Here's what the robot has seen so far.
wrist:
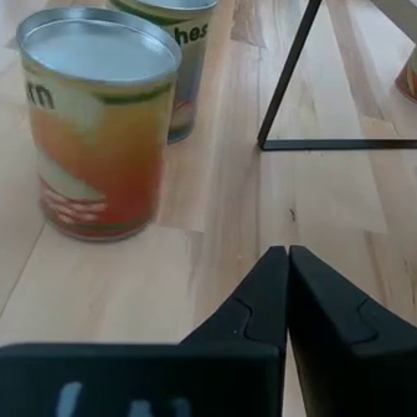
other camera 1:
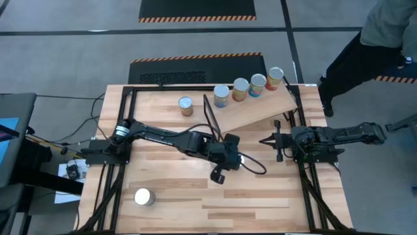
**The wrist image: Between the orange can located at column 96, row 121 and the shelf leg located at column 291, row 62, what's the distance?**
14.1 centimeters

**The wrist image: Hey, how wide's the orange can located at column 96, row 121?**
6.0 centimeters

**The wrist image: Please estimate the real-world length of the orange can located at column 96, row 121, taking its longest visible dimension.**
11.3 centimeters

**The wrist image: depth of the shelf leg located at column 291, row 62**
26.0 centimeters

